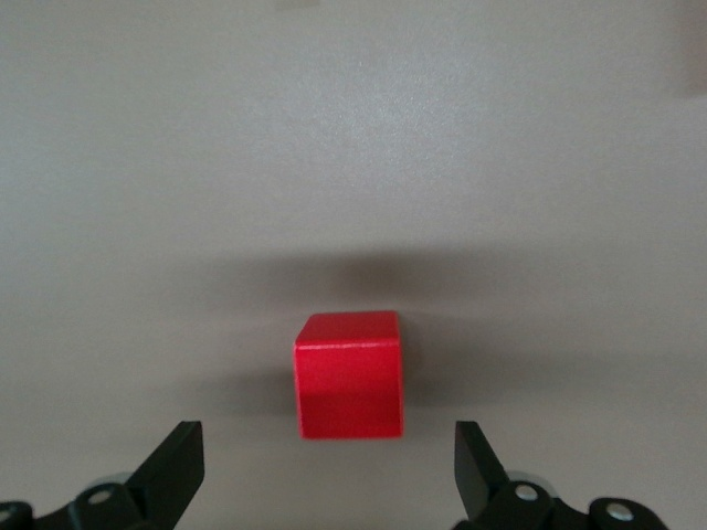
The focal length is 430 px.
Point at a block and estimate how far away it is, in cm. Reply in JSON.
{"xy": [348, 377], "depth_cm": 19.6}
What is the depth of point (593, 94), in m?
0.210
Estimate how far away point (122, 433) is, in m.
0.254
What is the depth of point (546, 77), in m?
0.210
